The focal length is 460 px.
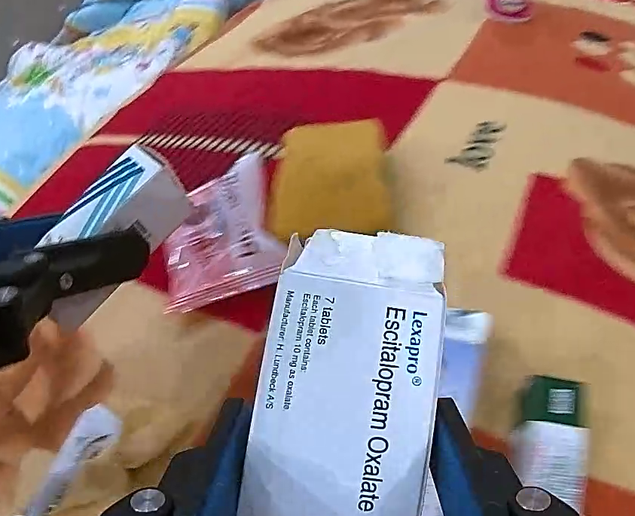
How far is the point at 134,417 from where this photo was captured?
20.6 cm

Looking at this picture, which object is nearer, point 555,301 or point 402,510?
point 402,510

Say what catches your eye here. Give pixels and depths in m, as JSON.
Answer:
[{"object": "green-and-white carton", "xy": [552, 428], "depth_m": 0.152}, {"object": "grey-and-white Lexapro tablet box", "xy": [338, 459], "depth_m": 0.096}, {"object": "striped carton", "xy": [122, 204], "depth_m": 0.147}]

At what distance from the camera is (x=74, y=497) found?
172mm

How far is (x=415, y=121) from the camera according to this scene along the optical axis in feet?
1.076

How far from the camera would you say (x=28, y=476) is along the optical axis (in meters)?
0.199

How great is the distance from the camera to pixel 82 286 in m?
0.131

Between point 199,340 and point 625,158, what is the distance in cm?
30.0

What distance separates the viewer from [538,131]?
29.8 centimetres

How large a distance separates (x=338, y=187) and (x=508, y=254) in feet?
0.326

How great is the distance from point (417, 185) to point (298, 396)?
20.8cm

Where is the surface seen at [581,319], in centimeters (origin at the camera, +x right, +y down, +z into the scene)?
(13.0, 2.8, 20.2)

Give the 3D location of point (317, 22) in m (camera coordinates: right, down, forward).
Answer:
(-0.001, -0.268, 0.482)

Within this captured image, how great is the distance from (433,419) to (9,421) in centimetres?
25.5

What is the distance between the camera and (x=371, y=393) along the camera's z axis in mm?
101

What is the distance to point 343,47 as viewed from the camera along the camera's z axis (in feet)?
1.418

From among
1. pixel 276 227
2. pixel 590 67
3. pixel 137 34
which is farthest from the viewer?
pixel 137 34

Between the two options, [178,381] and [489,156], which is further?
[489,156]
